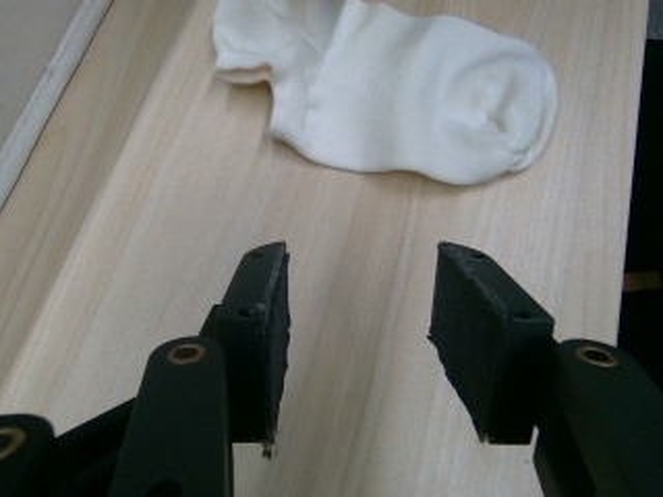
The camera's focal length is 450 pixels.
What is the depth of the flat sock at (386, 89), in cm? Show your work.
Real span: about 14.6 cm
Edge pixels: (215, 67), (556, 111)
Apparent span = sqrt((556 - 215)^2 + (111 - 67)^2) = 344 px
Distance = focal length * real span / apparent span = 450 * 14.6 / 344 = 19.1 cm
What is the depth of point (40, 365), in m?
0.163
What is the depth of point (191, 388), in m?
0.063
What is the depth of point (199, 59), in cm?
20.2
